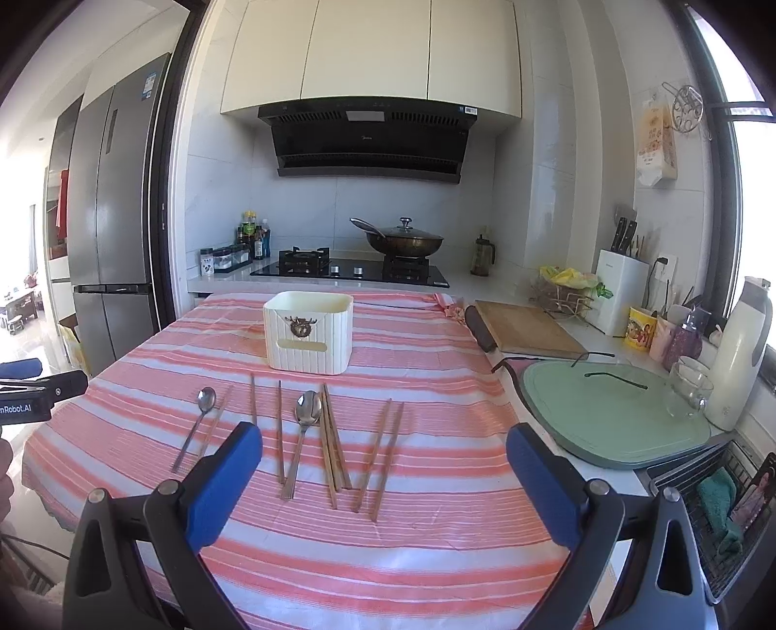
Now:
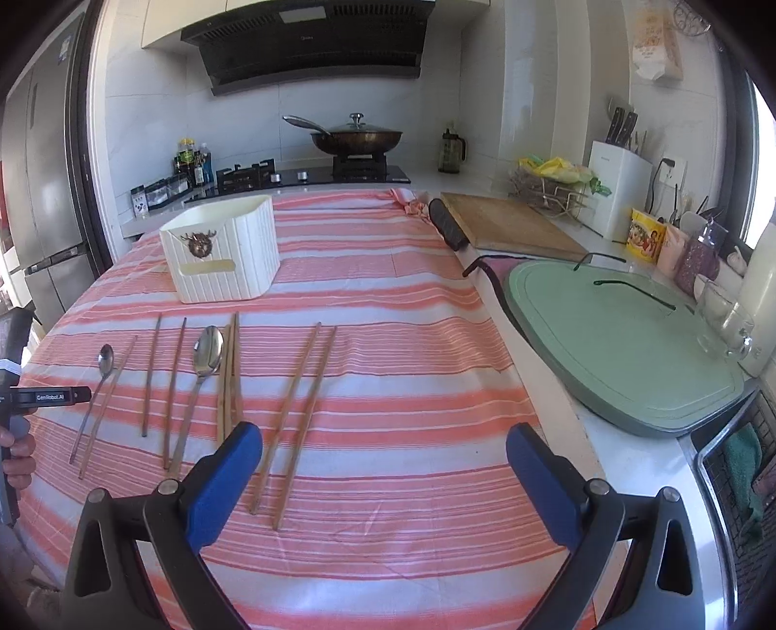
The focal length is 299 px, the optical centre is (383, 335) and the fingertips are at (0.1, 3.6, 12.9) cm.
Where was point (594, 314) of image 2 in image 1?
[583, 397]
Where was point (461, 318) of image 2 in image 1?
[489, 401]
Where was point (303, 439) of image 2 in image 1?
[389, 470]
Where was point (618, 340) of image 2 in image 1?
[595, 413]
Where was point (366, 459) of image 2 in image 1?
[429, 483]
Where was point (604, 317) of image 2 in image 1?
[587, 398]
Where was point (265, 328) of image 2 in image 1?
[349, 398]
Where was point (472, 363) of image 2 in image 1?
[496, 430]
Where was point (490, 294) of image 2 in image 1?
[510, 386]
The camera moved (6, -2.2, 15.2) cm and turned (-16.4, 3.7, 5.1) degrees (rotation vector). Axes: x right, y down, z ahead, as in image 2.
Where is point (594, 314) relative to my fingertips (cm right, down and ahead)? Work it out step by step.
Same point in image 1: (583, 397)
Lens distortion: too large to triangulate
Depth by eye ≈ 25.7 cm
Right of the camera ≈ 22.3 cm
Down from the camera ≈ -2.2 cm
From the fingertips = (right, down, depth) − fingertips = (22.3, -2.2, 25.7) − (0.1, 3.6, 12.9) = (22.2, -5.8, 12.8) cm
Is that point where the fingertips would close? no
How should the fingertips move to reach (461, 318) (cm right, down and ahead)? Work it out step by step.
Same point in image 1: (489, 401)
Lens distortion: too large to triangulate
Depth by eye ≈ 35.0 cm
Right of the camera ≈ 9.5 cm
Down from the camera ≈ -2.0 cm
From the fingertips = (right, down, depth) − fingertips = (9.5, -2.0, 35.0) − (0.1, 3.6, 12.9) = (9.4, -5.6, 22.1) cm
Is that point where the fingertips would close? no
